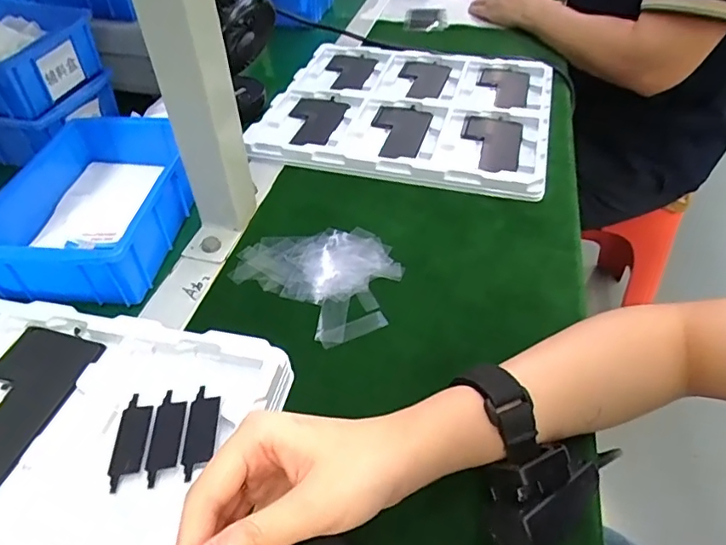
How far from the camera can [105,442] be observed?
0.300 metres

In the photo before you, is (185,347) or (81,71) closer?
(185,347)

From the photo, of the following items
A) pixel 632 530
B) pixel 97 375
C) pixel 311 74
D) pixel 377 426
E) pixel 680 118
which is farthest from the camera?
pixel 632 530

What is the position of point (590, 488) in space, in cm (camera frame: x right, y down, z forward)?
(12.9, 12.2, 29.0)

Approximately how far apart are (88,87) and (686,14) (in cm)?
65.2

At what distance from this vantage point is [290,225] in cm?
48.8

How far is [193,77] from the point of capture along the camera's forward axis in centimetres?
37.1

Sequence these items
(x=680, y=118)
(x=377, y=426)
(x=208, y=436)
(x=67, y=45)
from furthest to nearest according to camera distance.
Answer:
(x=680, y=118), (x=67, y=45), (x=208, y=436), (x=377, y=426)

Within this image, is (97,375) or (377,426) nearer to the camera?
(377,426)

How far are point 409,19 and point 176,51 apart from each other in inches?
23.38

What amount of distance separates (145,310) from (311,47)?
1.726ft

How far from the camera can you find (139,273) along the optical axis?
1.311 feet

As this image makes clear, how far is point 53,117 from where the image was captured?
1.709 ft

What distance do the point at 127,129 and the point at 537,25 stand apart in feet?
1.871

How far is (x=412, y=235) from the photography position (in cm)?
45.5

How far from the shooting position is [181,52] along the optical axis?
35.8cm

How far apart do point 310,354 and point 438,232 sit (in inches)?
6.49

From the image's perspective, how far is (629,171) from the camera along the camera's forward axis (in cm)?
82.6

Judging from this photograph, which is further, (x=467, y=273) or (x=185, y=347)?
(x=467, y=273)

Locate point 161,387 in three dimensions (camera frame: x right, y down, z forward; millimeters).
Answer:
(-128, 73, 325)

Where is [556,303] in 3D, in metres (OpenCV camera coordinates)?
(0.151, 0.024, 0.399)

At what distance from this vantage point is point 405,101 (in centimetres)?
60.1

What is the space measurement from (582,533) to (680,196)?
78.5cm
